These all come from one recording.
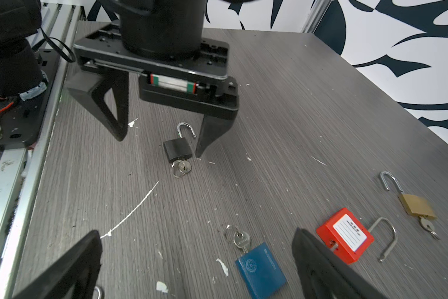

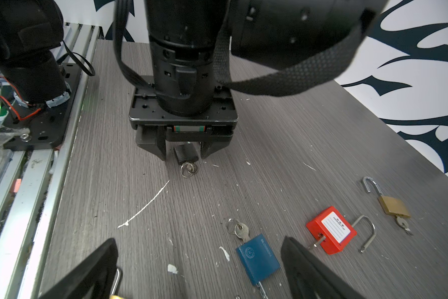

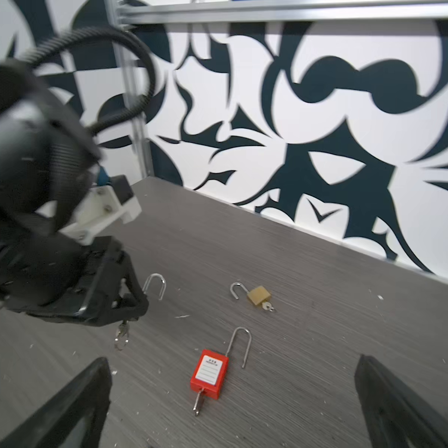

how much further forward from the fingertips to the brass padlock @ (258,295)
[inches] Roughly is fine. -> 11 inches forward.
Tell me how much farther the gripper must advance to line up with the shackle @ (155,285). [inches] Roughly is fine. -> 12 inches in the pointing direction.
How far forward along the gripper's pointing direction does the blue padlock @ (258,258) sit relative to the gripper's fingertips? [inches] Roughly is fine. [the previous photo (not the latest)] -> About 2 inches along the axis.
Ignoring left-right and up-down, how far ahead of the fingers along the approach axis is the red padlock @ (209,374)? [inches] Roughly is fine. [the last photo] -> Roughly 6 inches ahead of the tips.
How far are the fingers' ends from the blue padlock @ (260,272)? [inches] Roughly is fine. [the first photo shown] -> The blue padlock @ (260,272) is 5 inches away.
